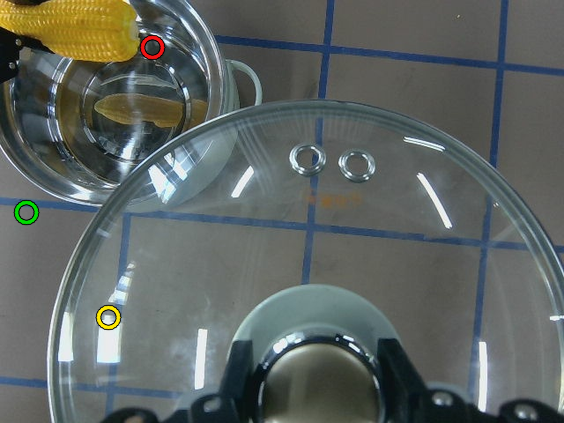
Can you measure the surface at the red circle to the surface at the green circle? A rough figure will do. Approximately 28 centimeters.
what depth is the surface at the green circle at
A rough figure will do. Roughly 53 centimeters from the viewpoint.
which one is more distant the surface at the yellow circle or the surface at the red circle The surface at the red circle is farther.
